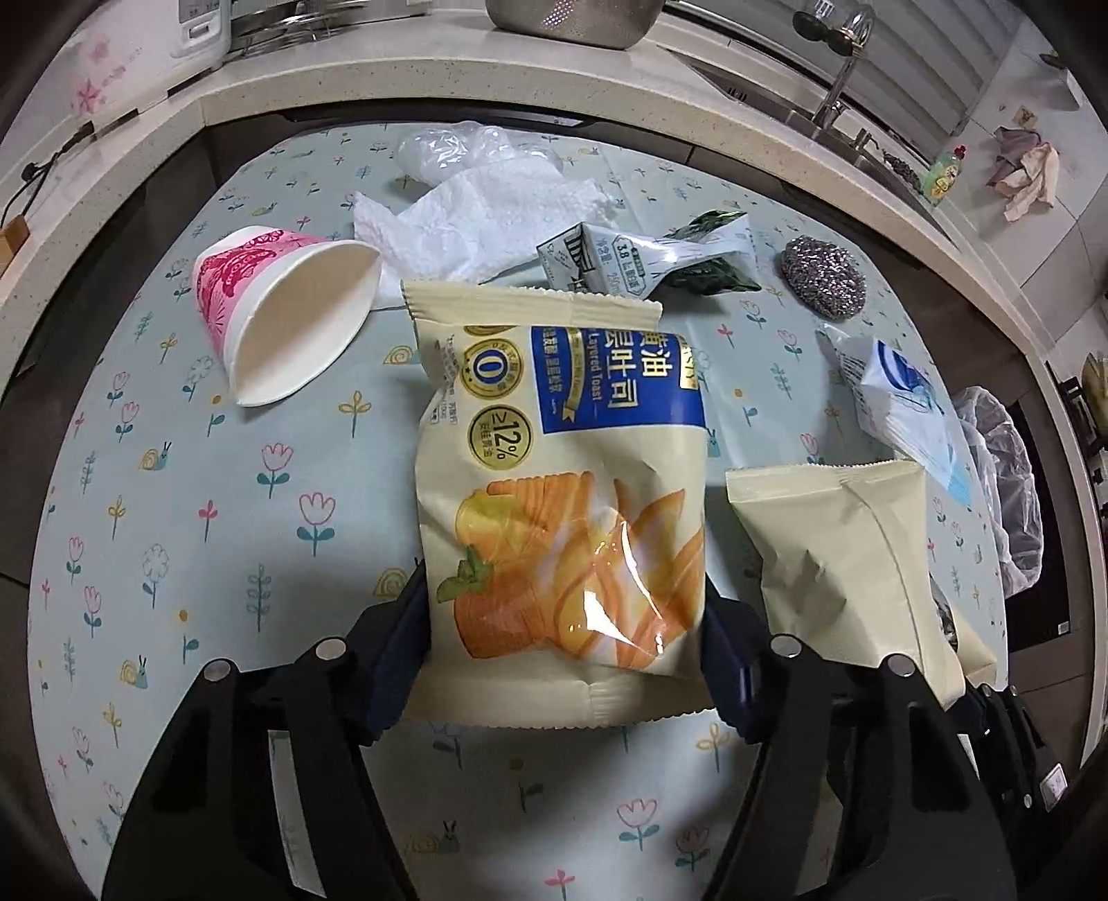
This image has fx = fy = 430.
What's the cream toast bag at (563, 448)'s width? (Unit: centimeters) 6.7
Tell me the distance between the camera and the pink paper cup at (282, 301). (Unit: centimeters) 13.0
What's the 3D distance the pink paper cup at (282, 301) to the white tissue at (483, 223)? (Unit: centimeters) 12.0
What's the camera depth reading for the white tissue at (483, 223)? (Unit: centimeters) 20.6
